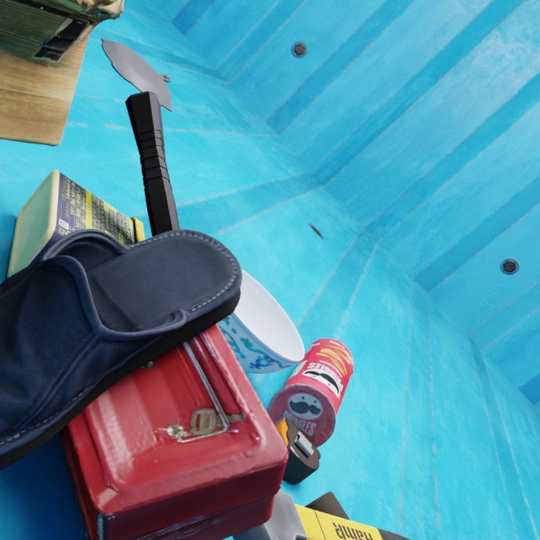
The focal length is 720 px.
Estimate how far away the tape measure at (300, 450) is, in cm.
74.1
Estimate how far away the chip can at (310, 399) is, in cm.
87.7
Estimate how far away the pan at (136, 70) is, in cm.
160.2
